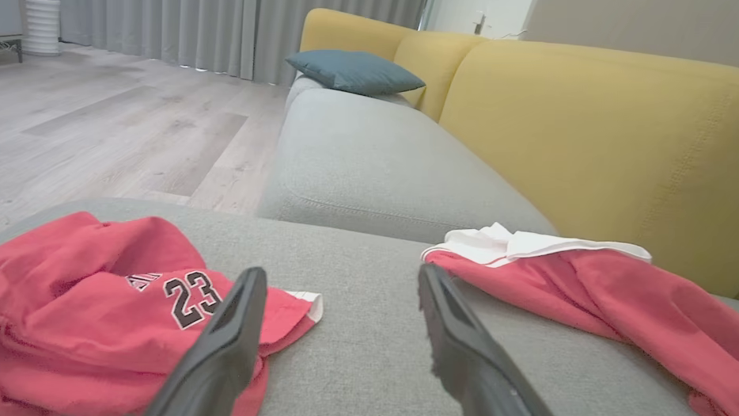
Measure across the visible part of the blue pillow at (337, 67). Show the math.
Real size: about 64.8 cm
Opposite edges: (287, 57), (424, 85)
Size in the image = sqrt((424 - 287)^2 + (85 - 57)^2) = 140 px
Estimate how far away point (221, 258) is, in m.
0.356
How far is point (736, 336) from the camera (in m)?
0.317
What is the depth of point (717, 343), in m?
0.313
